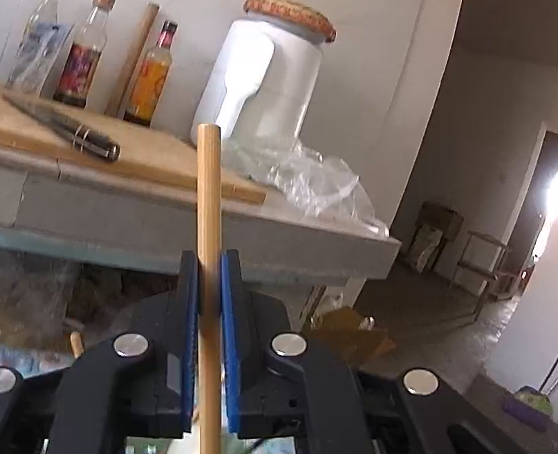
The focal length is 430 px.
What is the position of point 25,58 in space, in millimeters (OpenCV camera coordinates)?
(-463, -302, 637)

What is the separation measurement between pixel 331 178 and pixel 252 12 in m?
0.428

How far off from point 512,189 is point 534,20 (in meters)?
1.791

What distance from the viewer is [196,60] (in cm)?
95.4

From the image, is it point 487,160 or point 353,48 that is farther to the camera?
point 487,160

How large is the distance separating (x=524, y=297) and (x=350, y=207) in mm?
2134

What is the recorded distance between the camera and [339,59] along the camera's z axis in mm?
1203

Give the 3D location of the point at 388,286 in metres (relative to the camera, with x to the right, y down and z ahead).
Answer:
(0.929, 0.514, 3.508)

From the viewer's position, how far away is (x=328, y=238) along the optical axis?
0.614 metres

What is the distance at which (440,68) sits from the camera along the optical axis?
151.1cm

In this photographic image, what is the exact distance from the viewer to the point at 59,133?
0.391 meters

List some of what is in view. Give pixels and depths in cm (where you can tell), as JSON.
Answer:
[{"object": "wooden chopstick", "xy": [208, 203]}, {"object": "white jar", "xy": [263, 78], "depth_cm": 76.5}, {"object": "concrete counter", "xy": [70, 195], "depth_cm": 37.6}, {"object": "knife", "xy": [70, 135], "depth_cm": 37.5}]

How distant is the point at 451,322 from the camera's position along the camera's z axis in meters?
3.184

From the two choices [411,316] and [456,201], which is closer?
[411,316]

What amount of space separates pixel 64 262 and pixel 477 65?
5.160 metres

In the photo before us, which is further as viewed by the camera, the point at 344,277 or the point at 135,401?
the point at 344,277

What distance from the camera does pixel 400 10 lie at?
1.279m

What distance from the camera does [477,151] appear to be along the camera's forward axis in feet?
14.610
